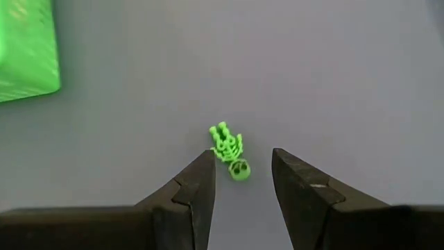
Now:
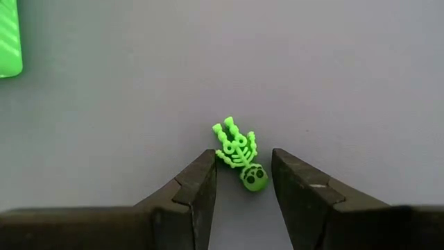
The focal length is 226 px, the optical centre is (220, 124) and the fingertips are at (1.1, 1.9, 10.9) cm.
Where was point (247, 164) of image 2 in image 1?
[234, 159]
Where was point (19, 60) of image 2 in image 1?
[59, 79]
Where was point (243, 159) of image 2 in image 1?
[231, 155]
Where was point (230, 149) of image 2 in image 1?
[222, 147]
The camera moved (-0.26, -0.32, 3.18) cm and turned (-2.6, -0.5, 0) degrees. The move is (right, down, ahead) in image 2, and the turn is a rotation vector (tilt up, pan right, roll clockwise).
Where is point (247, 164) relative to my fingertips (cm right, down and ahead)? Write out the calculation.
Match in image 1: (234, 159)
Lens distortion: small
Corrected for the turn = (234, 159) rotated by (2.6, 0.5, 0) degrees = (236, 149)
Shift in y = 149 - 164 = -15 px
Pixels from centre = 149 - 124 = 25 px
Depth = (focal length × move down - pixels from centre × move ahead) / shift = (226 × (-0.32) - 25 × 3.18) / (-15) = (-72.32 - 79.5) / (-15) = -151.82 / (-15) = 10.1 cm
Right of the camera = (x - centre x) × depth / focal length = (247 - 220) × 10.1 / 226 = 1.2 cm
Down from the camera = (y - centre y) × depth / focal length = (164 - 124) × 10.1 / 226 = 1.8 cm
From the fingertips = (right, down, depth) - fingertips = (1.2, 1.8, 10.1) - (1.1, 1.9, 10.9) = (0.1, -0.1, -0.8) cm
If I closed now, would that point be between the fingertips? yes
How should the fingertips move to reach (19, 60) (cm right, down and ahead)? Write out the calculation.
Match in image 1: (59, 79)
Lens distortion: small
Corrected for the turn = (59, 79) rotated by (2.6, 0.5, 0) degrees = (60, 69)
Shift in x = 60 - 19 = 41 px
Pixels from centre = 60 - 220 = -160 px
Depth = (focal length × move right - pixels from centre × move ahead) / shift = (226 × (-0.26) - (-160) × 3.18) / 41 = (-58.76 - (-508.8)) / 41 = 450.04 / 41 = 11.0 cm
Right of the camera = (x - centre x) × depth / focal length = (19 - 220) × 11.0 / 226 = -9.8 cm
Down from the camera = (y - centre y) × depth / focal length = (60 - 124) × 11.0 / 226 = -3.1 cm
From the fingertips = (right, down, depth) - fingertips = (-9.8, -3.1, 11.0) - (1.1, 1.9, 10.9) = (-10.9, -5.0, 0.1) cm
If I closed now, would that point be between the fingertips? no
